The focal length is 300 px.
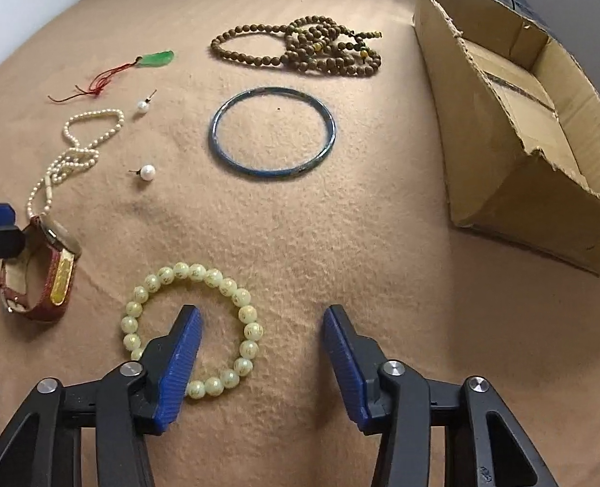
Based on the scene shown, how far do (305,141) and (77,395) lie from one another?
0.154m

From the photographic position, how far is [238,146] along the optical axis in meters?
0.153

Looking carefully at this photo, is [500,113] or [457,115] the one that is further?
[457,115]

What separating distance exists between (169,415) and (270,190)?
0.358 feet

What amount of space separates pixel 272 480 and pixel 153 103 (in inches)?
8.95

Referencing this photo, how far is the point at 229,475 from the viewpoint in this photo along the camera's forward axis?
0.093 meters

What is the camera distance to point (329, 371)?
11.4 cm

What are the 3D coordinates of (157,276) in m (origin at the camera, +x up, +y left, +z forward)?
(-0.015, 0.064, 0.122)

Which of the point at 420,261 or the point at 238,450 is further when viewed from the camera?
the point at 420,261

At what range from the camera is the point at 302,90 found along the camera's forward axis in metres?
0.174

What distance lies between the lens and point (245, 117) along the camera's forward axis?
0.162 m

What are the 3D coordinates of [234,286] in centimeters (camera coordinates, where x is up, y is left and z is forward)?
(-1.8, 2.7, 12.3)

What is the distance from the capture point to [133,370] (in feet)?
0.226

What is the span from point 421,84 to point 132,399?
0.243 meters

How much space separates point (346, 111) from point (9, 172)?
26.1 cm

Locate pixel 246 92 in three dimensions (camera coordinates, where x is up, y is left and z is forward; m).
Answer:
(0.096, 0.032, 0.169)

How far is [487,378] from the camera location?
0.368 feet

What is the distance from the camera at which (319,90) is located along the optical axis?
0.175 m

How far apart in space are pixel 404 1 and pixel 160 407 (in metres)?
0.444

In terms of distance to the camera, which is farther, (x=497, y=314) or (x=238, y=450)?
(x=497, y=314)

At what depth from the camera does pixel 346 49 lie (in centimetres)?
19.7
